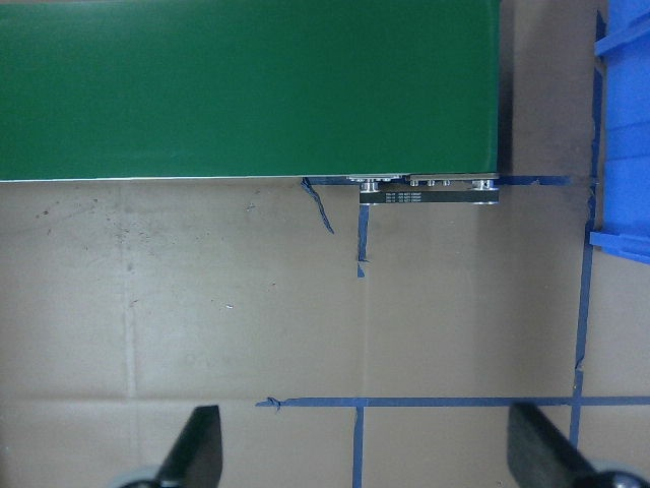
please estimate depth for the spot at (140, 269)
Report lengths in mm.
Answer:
Roughly 498 mm
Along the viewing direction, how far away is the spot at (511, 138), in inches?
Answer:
Roughly 19.1 in
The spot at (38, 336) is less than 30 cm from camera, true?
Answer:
No
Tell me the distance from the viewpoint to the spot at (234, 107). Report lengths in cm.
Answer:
Roughly 41.2 cm
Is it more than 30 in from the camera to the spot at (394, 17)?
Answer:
No
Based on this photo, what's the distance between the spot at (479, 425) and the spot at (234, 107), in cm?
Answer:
Roughly 41.9 cm
